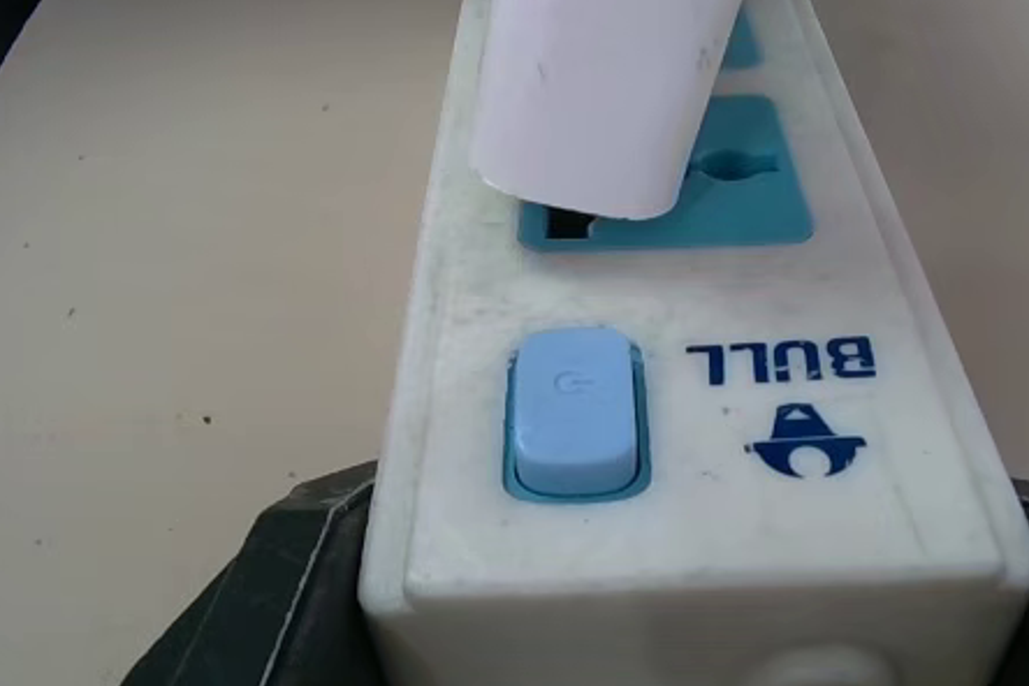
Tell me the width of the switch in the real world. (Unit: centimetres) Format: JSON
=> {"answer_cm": 1.1}
